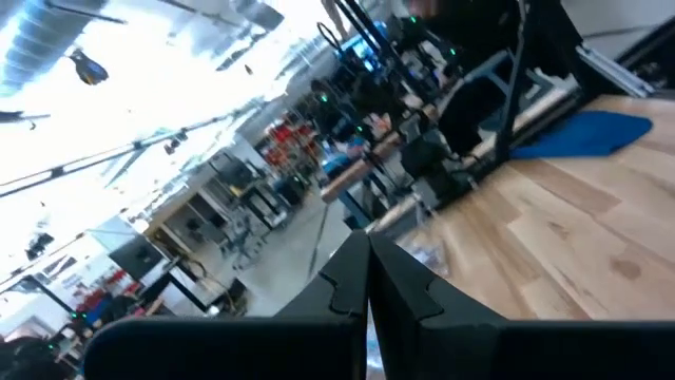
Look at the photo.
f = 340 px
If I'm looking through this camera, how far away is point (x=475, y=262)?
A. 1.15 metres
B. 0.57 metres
B
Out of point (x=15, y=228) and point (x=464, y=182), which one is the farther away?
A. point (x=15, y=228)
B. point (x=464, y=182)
A
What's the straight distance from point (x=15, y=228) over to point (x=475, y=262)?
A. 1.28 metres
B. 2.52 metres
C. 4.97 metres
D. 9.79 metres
C
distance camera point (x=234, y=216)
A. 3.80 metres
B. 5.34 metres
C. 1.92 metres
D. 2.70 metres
B
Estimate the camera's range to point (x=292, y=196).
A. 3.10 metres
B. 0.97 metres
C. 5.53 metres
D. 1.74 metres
C
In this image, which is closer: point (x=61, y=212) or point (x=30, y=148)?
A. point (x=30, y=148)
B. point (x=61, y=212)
A
